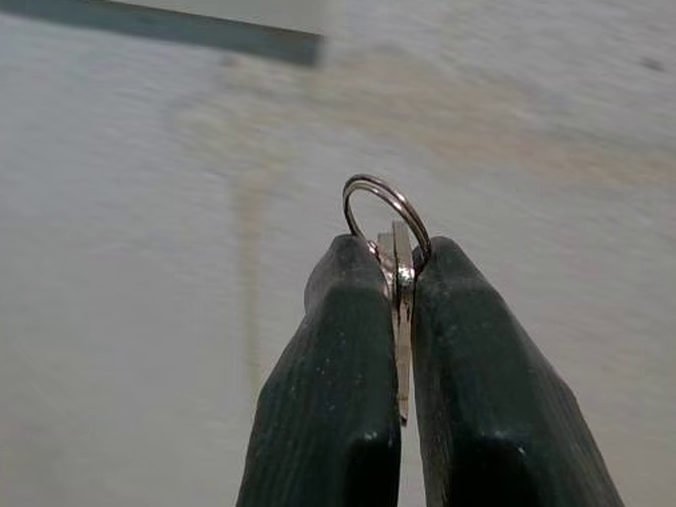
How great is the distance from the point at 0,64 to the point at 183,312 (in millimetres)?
124

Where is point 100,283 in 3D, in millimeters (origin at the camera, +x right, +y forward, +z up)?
(-112, 255, -14)

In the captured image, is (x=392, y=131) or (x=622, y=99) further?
(x=392, y=131)

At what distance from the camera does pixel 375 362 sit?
2.55 inches

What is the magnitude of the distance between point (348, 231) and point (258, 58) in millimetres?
67

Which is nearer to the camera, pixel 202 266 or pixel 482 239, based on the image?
pixel 482 239

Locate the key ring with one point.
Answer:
(387, 206)

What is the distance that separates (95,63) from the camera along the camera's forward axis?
0.192 m

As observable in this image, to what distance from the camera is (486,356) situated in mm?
65

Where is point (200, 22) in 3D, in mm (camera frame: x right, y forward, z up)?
(-44, 171, 75)

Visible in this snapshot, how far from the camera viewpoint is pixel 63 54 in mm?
193

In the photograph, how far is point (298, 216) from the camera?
0.202 metres

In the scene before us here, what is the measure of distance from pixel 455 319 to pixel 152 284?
0.656 feet

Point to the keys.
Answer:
[395, 319]

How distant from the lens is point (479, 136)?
165 mm

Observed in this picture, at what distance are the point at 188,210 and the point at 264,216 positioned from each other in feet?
0.110

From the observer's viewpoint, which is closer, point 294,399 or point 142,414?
point 294,399

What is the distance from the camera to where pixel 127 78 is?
19.1cm

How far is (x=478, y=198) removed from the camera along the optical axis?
17.6 cm
